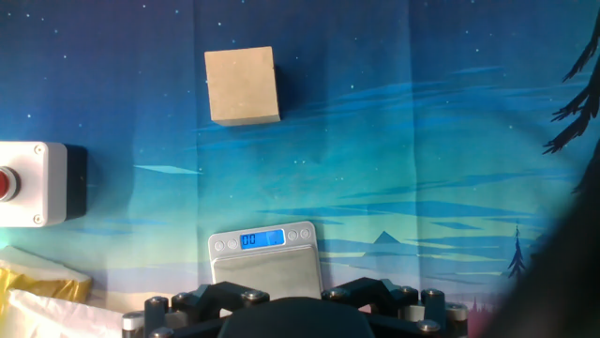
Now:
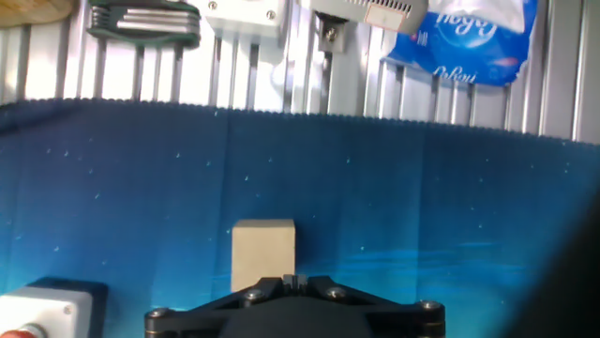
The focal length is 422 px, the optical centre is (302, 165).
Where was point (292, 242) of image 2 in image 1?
[271, 62]
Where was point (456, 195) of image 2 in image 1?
[447, 19]
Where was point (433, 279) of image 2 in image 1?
[432, 111]
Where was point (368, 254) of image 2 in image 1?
[359, 92]
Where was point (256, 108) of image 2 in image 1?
out of view
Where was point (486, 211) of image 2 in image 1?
[482, 33]
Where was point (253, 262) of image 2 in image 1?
[231, 88]
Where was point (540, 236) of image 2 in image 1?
[544, 54]
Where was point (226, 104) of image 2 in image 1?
out of view
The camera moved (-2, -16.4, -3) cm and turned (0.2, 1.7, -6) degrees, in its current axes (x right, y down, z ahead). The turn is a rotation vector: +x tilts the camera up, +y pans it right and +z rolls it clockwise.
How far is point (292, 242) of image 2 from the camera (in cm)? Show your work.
In image 1: (271, 62)
Lens distortion: small
Without the rotation = (271, 62) rotated by (-0.2, -1.7, 6) degrees = (269, 60)
Parallax in y = 60 - 242 = -182 px
Pixels from centre = 60 - 165 = -105 px
Depth = (focal length × move down - pixels from centre × move ahead) / parallax = (422 × (-16.4) - (-105) × (-3)) / (-182) = (-6920.8 - 315) / (-182) = -7235.8 / (-182) = 39.8 cm
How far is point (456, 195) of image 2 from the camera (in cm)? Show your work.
In image 1: (447, 19)
Lens distortion: small
Without the rotation = (447, 19) rotated by (-0.2, -1.7, 6) degrees = (447, 37)
Parallax in y = 37 - 195 = -158 px
Pixels from centre = 37 - 165 = -128 px
Depth = (focal length × move down - pixels from centre × move ahead) / parallax = (422 × (-16.4) - (-128) × (-3)) / (-158) = (-6920.8 - 384) / (-158) = -7304.8 / (-158) = 46.2 cm
